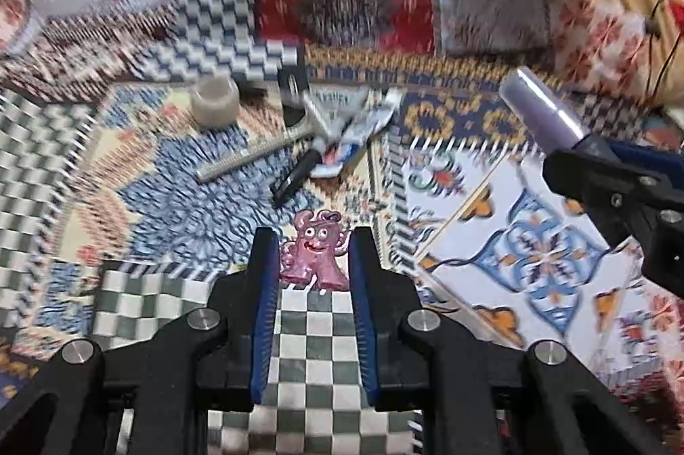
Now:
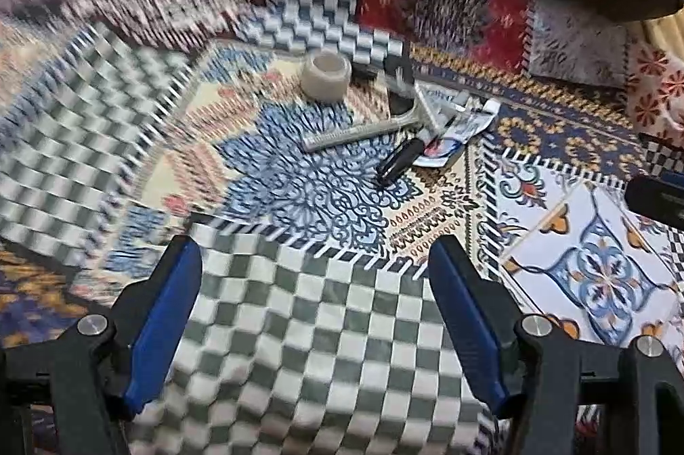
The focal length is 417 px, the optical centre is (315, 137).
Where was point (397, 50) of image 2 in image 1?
[291, 59]
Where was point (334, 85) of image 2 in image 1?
[220, 111]
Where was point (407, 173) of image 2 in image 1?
[306, 185]
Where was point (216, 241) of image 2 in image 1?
[127, 284]
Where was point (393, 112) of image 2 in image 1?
[287, 125]
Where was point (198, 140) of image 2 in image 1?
[103, 189]
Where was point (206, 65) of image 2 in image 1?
[107, 112]
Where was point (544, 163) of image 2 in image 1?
[459, 146]
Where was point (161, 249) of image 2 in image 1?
[82, 300]
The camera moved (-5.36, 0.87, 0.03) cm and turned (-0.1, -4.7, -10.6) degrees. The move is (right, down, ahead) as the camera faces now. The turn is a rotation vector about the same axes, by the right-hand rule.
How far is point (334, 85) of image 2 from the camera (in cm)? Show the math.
Match in image 1: (220, 111)
Lens distortion: small
With the camera's turn undone = (220, 111) rotated by (0.1, 4.7, 10.6) degrees = (262, 97)
Shift in x = 262 - 334 = -72 px
Pixels from centre = 262 - 315 = -53 px
Depth = (focal length * move right - pixels from centre * move ahead) / shift = (417 * (-5.36) - (-53) * 0.03) / (-72) = (-2235.12 - (-1.59)) / (-72) = -2233.53 / (-72) = 31.0 cm
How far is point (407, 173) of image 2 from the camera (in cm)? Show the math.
Match in image 1: (306, 185)
Lens distortion: small
With the camera's turn undone = (306, 185) rotated by (0.1, 4.7, 10.6) degrees = (331, 185)
Shift in x = 331 - 407 = -76 px
Pixels from centre = 331 - 315 = 16 px
Depth = (focal length * move right - pixels from centre * move ahead) / shift = (417 * (-5.36) - 16 * 0.03) / (-76) = (-2235.12 - 0.48) / (-76) = -2235.6 / (-76) = 29.4 cm
